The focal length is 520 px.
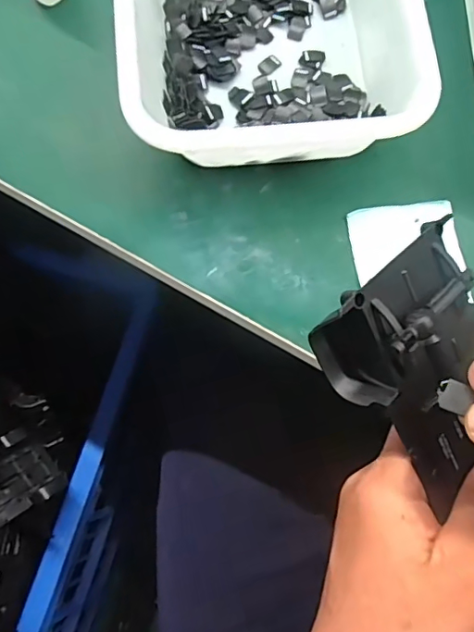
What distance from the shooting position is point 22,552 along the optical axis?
580mm

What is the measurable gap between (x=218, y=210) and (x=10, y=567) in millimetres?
460

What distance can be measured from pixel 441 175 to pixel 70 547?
0.533 m

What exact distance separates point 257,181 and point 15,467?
400mm

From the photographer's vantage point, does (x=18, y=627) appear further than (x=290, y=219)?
Yes

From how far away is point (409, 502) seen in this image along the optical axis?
194 mm

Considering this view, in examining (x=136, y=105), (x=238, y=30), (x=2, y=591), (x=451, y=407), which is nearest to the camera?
(x=451, y=407)

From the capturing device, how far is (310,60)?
0.373 m

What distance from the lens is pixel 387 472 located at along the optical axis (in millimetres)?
197

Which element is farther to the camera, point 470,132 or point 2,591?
point 2,591

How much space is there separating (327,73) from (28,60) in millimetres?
218

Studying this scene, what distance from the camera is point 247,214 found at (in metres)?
0.343

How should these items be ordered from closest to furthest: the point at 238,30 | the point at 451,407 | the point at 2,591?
the point at 451,407, the point at 238,30, the point at 2,591

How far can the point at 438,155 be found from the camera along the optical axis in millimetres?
349

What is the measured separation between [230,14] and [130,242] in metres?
0.187

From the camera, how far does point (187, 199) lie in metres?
0.350

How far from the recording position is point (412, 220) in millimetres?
338

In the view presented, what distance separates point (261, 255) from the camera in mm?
335

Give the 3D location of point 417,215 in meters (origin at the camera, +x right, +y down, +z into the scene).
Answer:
(0.121, -0.067, 0.340)

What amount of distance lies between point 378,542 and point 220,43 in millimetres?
337

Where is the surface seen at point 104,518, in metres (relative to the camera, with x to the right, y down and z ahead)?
(-0.187, 0.289, 0.751)

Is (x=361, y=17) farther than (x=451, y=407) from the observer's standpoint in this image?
Yes

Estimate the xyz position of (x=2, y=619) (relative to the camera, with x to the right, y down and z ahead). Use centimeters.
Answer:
(-23.6, 30.8, 54.1)
